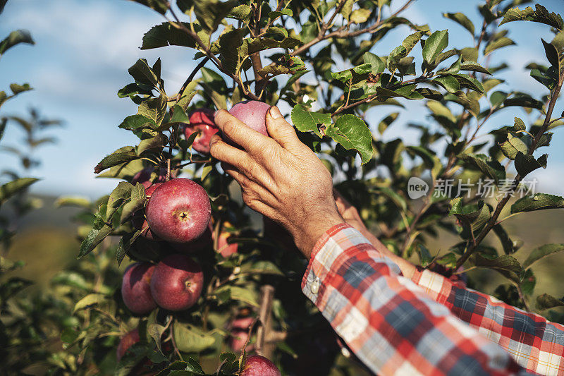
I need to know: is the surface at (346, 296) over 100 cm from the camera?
no
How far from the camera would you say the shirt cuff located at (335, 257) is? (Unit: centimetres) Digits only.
47.7
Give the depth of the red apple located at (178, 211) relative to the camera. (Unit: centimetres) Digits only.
50.9
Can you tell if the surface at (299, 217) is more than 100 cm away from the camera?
no
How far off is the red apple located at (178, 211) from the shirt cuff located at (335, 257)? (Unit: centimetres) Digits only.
18.9
